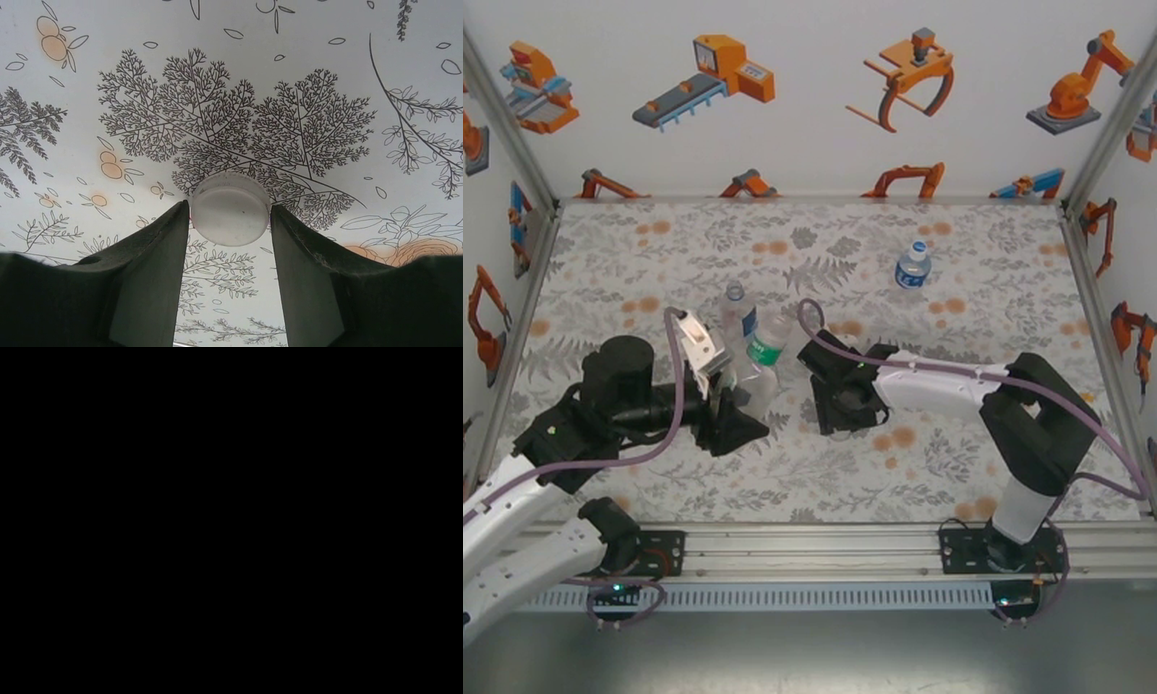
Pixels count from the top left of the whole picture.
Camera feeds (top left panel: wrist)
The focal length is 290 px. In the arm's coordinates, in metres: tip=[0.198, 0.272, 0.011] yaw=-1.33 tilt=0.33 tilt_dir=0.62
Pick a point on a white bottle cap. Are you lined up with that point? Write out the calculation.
White bottle cap: pixel (230, 208)
Spot straight below the gripper: (229, 209)
Offset right in the picture ≈ 0.002 m
Offset up in the picture ≈ 0.009 m
Picture right, in the arm's axes = (cos(yaw), sin(yaw)) = (cos(-1.33), sin(-1.33)) = (0.238, -0.971)
Picture up, in the arm's axes = (-sin(yaw), cos(yaw)) = (0.971, 0.238)
Move = offset right * picture right + offset up * picture up = 0.002 * (0.238, -0.971) + 0.009 * (0.971, 0.238) = (0.009, 0.000) m
New position = tip + move = (0.198, 0.272) + (0.009, 0.000) = (0.207, 0.272) m
Length of the move = sqrt(0.009^2 + 0.000^2) = 0.009 m
Lined up (within 0.02 m)? 0.009 < 0.02, so yes
